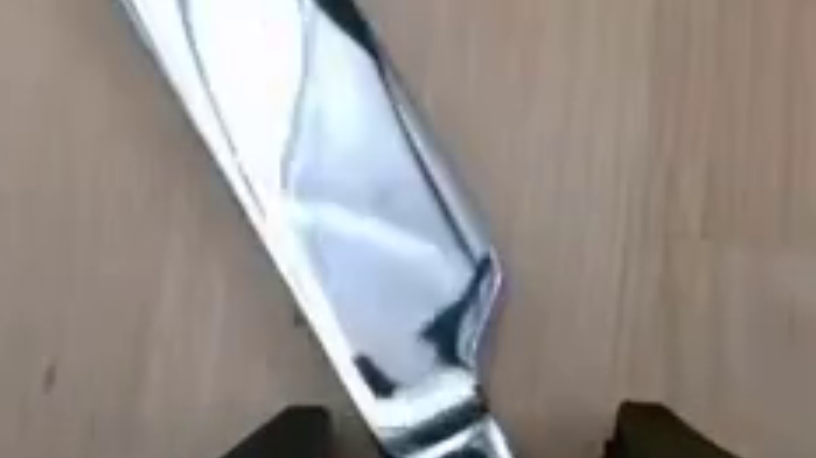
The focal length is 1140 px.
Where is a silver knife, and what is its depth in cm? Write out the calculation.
Location: (253, 15)
Endpoints: (280, 270), (451, 174)
Apparent size = √((451 - 280)² + (270 - 174)²) = 196 px
Physical size ≈ 1.7 cm
Depth = focal length · physical size / apparent size = 1140 · 1.7 / 196 = 9.9 cm
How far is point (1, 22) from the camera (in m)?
0.109
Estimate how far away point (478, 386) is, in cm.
9.8
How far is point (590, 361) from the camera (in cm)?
10.0
